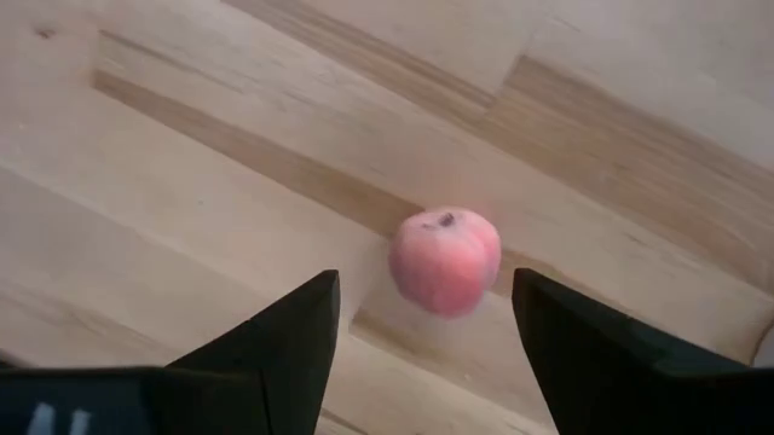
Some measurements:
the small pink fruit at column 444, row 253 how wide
1.2 inches.

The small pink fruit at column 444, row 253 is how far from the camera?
4.3 inches.

